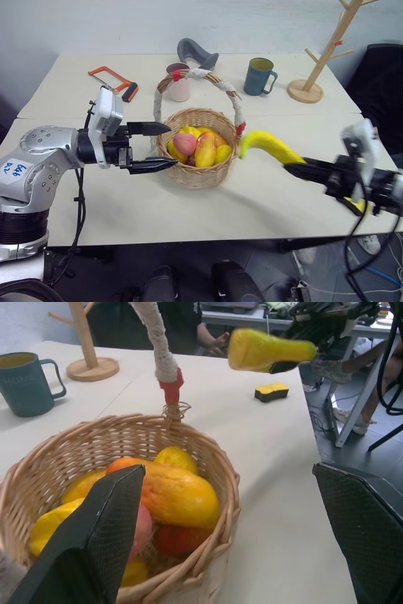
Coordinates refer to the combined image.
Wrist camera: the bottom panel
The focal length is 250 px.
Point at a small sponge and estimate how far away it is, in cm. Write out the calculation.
Pixel: (271, 392)
Opposite edges: (254, 396), (288, 388)
Size in pixels = √((288 − 254)² + (396 − 388)²) = 35 px
Actual size ≈ 7.6 cm
Distance from the camera = focal length × actual size / size in pixels = 250 × 7.6 / 35 = 54.3 cm
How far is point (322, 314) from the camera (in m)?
0.249
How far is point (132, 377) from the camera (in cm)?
63.1
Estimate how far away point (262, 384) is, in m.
0.602
